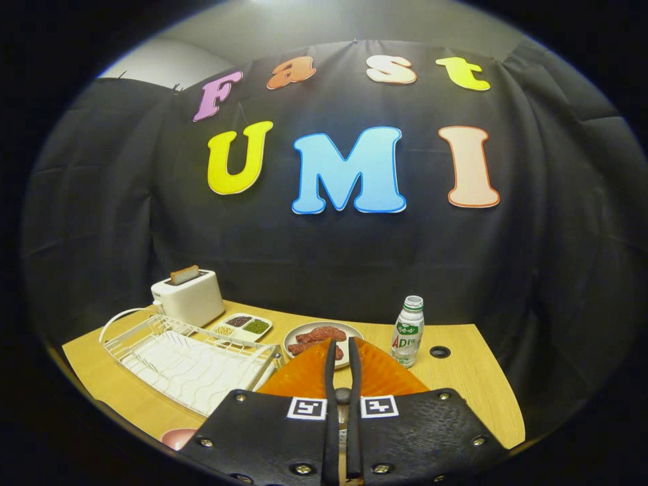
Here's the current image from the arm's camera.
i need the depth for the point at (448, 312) Depth: 57.5 cm.
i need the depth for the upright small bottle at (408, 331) Depth: 36.6 cm.
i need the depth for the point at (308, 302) Depth: 71.5 cm.
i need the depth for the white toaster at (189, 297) Depth: 54.0 cm.
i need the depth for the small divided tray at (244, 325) Depth: 58.3 cm.
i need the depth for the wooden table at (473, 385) Depth: 28.4 cm.
